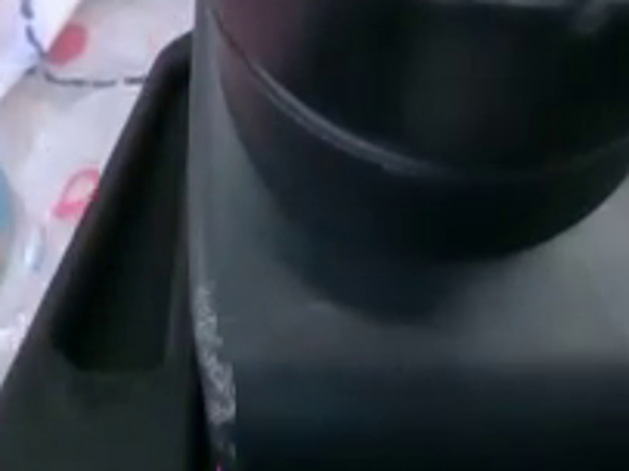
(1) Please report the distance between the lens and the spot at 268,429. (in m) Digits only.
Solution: 0.079
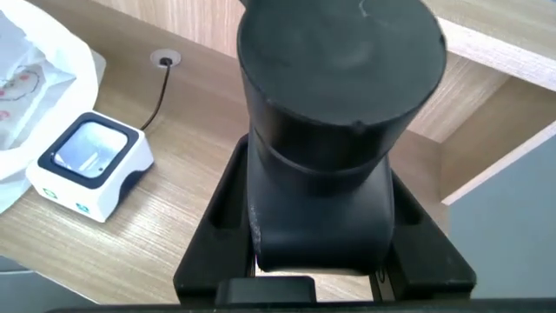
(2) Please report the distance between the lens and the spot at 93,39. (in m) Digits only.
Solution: 0.570
